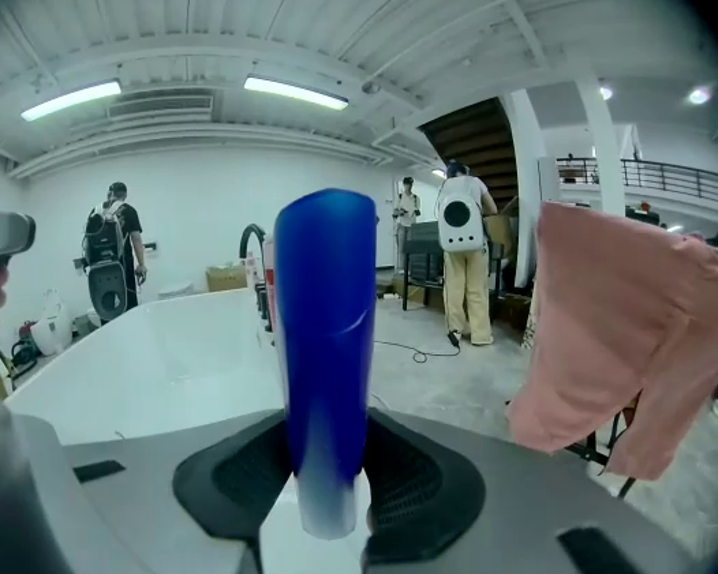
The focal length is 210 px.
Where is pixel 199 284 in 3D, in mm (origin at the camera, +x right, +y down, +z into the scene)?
(-2355, -81, 2546)

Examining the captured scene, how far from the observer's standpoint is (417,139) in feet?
11.064

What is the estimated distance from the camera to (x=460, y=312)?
5.740ft

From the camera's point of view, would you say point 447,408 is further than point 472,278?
No

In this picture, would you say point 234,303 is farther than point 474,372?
No

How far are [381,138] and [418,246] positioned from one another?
2.200 meters

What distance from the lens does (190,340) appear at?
0.914 meters

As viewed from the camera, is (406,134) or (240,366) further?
(406,134)

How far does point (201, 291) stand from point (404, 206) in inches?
144.62

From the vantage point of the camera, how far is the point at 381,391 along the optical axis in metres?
1.127

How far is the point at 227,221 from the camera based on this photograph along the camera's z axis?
268.2cm

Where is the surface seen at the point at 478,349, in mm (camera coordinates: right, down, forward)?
(1012, 505, 1592)

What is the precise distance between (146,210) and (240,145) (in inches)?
66.91

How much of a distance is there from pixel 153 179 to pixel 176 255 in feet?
3.937

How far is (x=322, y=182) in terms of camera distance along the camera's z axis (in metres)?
3.571

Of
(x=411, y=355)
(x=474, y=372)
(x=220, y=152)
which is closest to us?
(x=474, y=372)

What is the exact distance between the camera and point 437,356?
1515mm

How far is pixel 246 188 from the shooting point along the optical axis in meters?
2.778

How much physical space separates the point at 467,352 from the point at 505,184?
3392 mm

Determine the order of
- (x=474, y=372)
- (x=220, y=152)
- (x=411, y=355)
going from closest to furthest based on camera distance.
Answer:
(x=474, y=372)
(x=411, y=355)
(x=220, y=152)

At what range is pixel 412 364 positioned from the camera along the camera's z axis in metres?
1.418

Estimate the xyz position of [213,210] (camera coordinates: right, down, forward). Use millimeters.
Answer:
(-2102, -1184, 2531)

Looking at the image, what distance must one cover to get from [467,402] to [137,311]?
1.908 metres
